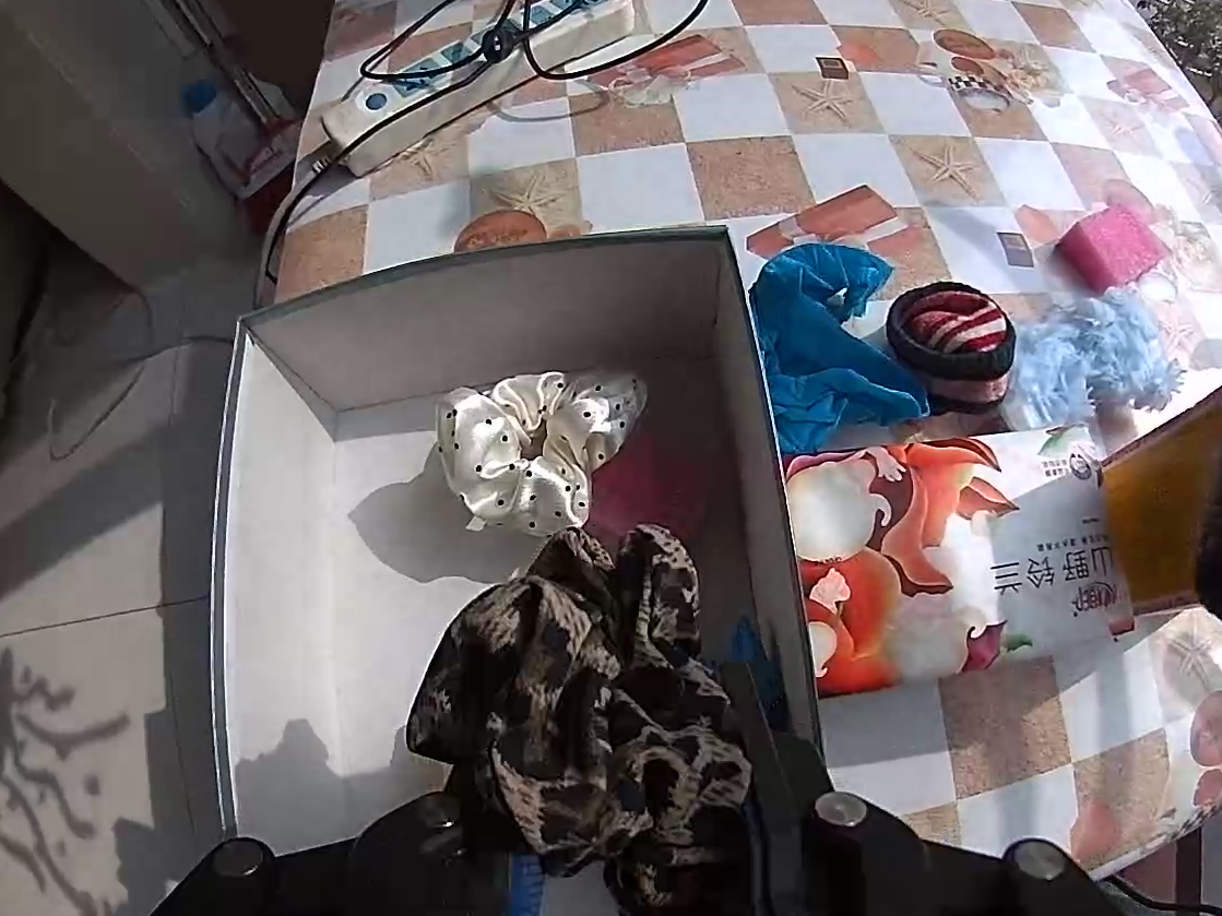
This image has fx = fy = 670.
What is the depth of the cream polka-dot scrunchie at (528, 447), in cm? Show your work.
Actual span ≈ 7.1 cm
Edge pixels: (439, 453), (612, 456)
Apparent span = √((612 − 439)² + (456 − 453)²) = 173 px
Distance = focal length × actual span / apparent span = 670 × 7.1 / 173 = 27.5 cm
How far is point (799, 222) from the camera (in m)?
0.35
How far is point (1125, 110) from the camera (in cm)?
36.4
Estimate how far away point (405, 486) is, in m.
0.32
